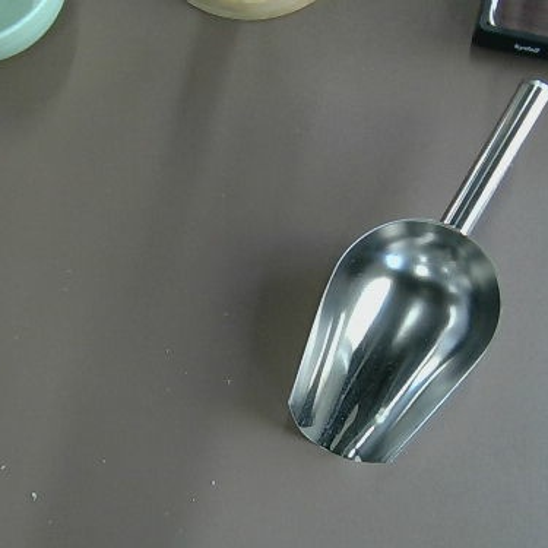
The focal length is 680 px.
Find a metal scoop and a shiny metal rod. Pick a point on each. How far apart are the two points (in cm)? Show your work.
Metal scoop: pixel (406, 314), depth ~ 40.6 cm
Shiny metal rod: pixel (491, 164), depth ~ 38.5 cm
Offset across the image ~ 9.5 cm
Depth offset = 40.6 - 38.5 = 2.1 cm
Distance = sqrt(offset across the image**2 + depth offset**2) = sqrt(9.5**2 + 2.1**2) = 9.7 cm
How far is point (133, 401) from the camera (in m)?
0.431
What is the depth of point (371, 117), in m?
0.441
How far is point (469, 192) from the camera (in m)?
0.388
